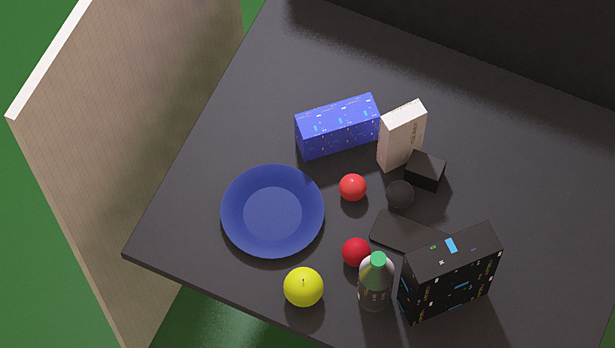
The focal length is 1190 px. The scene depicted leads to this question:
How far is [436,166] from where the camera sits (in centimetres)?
236.1

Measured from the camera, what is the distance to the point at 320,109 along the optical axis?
2.374m

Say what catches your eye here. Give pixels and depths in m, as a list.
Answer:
- box (424,170): 2.357 m

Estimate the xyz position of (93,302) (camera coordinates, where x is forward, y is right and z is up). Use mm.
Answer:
(3281, -591, -355)

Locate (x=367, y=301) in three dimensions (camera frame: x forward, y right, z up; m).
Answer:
(2.250, 0.113, -0.242)

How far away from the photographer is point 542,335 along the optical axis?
227.0 centimetres

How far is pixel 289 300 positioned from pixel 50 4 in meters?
1.800

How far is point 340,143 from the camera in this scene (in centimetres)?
241.2

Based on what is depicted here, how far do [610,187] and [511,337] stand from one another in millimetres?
385

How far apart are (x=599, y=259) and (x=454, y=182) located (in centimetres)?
32.3

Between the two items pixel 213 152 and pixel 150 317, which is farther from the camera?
pixel 150 317

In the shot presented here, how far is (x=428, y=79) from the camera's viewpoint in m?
2.515

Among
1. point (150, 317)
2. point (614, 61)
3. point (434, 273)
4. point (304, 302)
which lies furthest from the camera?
point (150, 317)

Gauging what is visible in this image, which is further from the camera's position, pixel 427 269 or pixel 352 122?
pixel 352 122

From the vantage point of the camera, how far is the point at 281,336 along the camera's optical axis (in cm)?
323.4

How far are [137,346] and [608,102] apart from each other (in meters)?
1.370

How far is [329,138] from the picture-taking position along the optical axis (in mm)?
2375

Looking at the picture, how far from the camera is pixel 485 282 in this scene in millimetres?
2233
